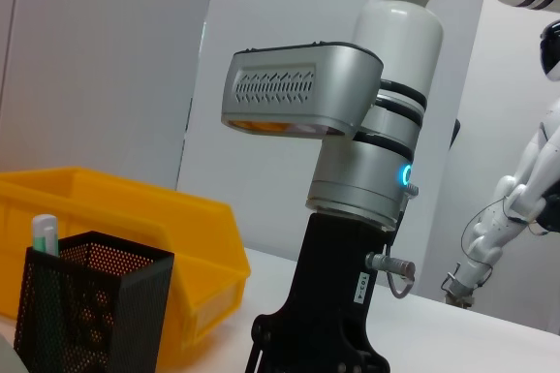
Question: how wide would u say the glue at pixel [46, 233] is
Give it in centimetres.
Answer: approx. 1.6 centimetres

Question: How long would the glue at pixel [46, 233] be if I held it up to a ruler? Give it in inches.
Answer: approx. 1.0 inches

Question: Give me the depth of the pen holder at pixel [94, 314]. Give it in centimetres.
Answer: approx. 36.3 centimetres

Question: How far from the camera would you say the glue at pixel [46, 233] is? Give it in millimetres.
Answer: approx. 384 millimetres

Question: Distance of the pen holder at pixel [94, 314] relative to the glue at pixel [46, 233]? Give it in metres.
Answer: approx. 0.064 metres

